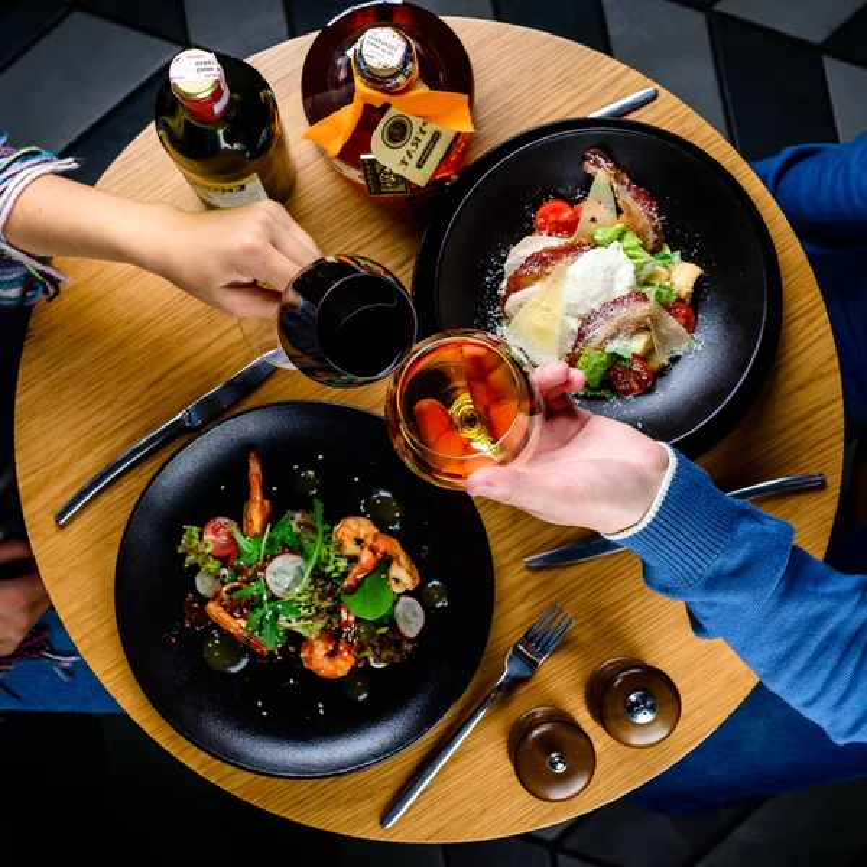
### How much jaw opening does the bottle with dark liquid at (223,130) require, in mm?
Around 76 mm across.

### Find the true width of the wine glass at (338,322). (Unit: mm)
Something like 85 mm.

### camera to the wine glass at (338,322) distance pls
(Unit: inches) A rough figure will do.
34 in, roughly.

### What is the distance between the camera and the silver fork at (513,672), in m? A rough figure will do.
Its depth is about 0.96 m.

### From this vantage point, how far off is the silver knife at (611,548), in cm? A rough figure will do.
Estimated at 95 cm.

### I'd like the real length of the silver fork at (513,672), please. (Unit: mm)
Estimated 199 mm.

